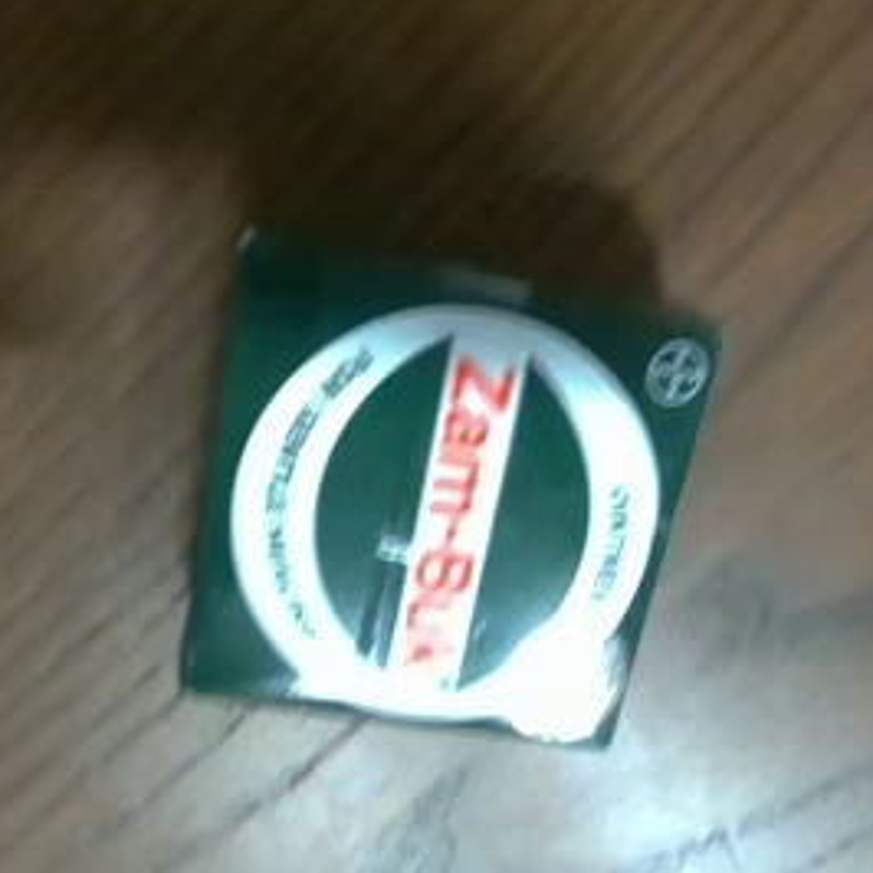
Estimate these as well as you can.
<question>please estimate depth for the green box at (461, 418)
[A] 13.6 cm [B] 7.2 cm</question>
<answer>A</answer>
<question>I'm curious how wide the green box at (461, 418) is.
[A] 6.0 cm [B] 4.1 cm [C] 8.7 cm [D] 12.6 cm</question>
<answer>A</answer>
